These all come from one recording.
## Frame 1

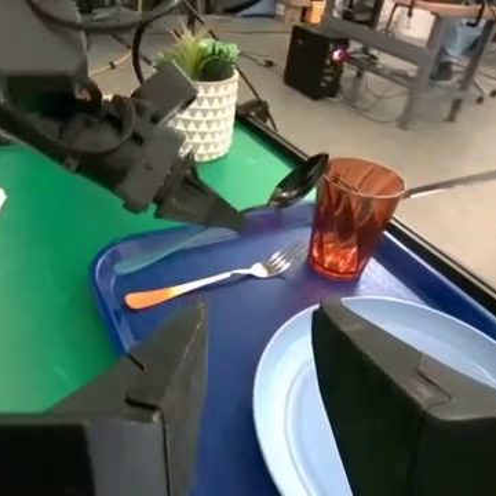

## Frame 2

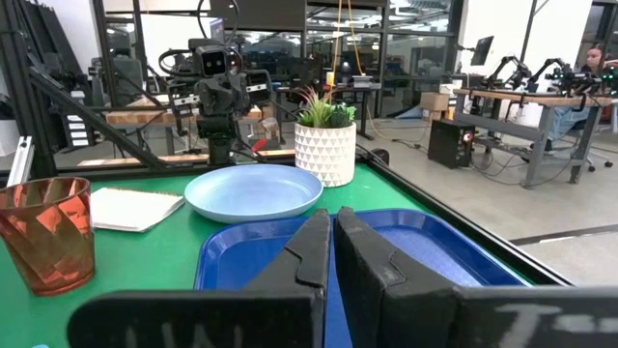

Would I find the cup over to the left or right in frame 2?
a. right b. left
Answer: b. left
